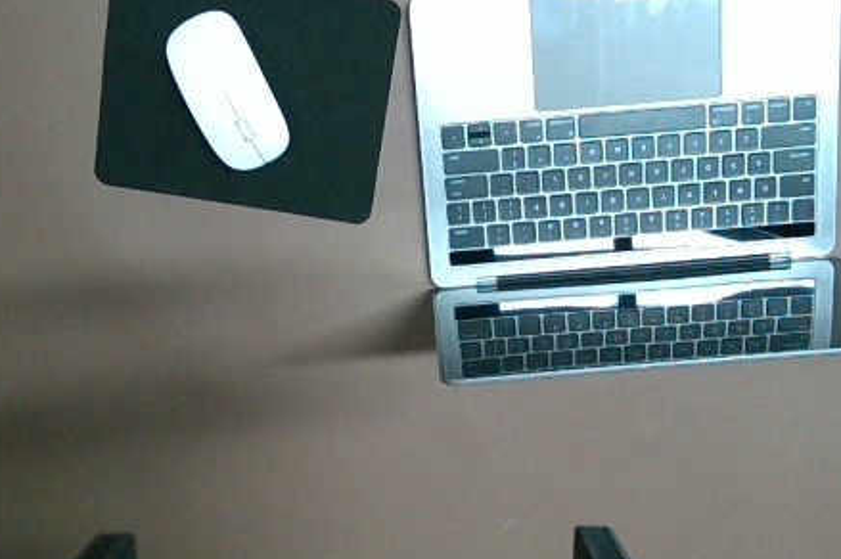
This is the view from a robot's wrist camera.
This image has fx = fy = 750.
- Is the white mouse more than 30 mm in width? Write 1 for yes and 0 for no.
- 1
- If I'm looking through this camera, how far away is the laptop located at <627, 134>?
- 535 mm.
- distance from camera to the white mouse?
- 511 mm.
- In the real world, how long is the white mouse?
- 111 mm.
